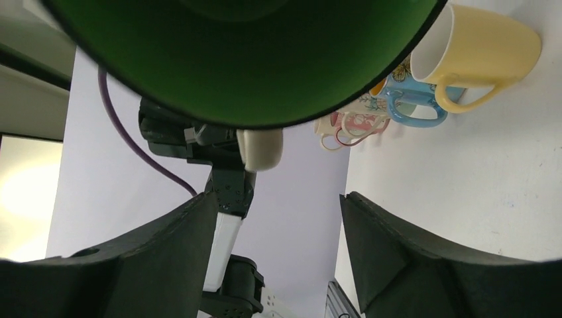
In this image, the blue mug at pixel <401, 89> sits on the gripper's right.
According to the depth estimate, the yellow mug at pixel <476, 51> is 0.277 meters from the camera.
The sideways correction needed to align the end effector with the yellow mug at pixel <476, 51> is 0.199 meters right.
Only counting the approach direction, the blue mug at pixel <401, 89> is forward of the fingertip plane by 0.244 meters.
